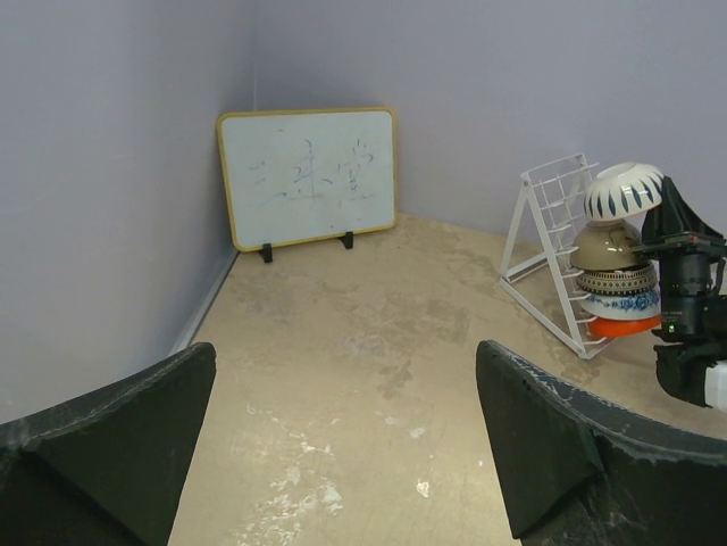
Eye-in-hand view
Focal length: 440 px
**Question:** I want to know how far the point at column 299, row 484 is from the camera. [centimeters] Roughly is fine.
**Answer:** 51 centimeters

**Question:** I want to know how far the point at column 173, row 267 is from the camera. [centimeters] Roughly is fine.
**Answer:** 59 centimeters

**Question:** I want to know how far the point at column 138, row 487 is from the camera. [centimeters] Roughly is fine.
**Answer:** 10 centimeters

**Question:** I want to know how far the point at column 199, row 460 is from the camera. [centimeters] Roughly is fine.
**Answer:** 51 centimeters

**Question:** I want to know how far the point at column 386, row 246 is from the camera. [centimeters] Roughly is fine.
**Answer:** 81 centimeters

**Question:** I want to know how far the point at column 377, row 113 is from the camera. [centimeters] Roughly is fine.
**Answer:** 75 centimeters

